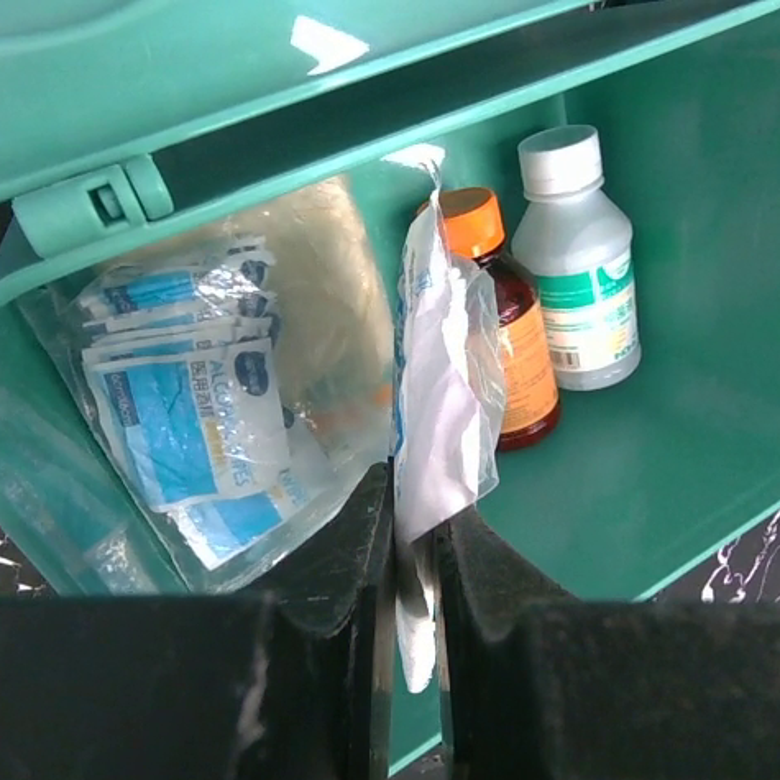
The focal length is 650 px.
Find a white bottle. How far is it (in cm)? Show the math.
Pixel: (580, 271)
Endpoints: (535, 135), (622, 380)
Apparent span = √((622 − 535)² + (380 − 135)²) = 260 px
Actual span ≈ 10.3 cm
Distance = focal length × actual span / apparent span = 650 × 10.3 / 260 = 25.8 cm
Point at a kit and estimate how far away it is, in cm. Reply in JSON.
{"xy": [700, 444], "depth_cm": 24.4}
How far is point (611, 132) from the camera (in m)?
0.23
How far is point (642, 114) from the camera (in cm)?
21.9
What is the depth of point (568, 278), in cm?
24.0
